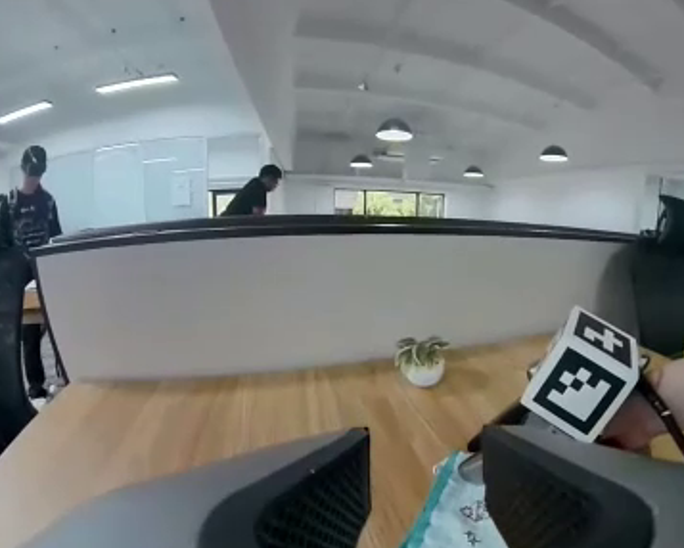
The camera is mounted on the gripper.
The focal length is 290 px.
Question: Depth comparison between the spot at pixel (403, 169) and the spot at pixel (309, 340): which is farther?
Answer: Looks like the spot at pixel (403, 169).

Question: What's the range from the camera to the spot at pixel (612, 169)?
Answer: It's about 411.2 cm away.

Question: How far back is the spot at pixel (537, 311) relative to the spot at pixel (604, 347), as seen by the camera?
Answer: The spot at pixel (537, 311) sits 45.0 cm further back.

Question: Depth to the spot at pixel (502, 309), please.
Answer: The depth is 57.3 cm.

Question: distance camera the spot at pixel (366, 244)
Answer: Estimated at 51.6 cm.

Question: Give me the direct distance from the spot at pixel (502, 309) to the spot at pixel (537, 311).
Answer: I'd say 11.8 cm.

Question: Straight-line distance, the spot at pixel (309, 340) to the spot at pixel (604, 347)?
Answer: Estimated: 46.8 cm.

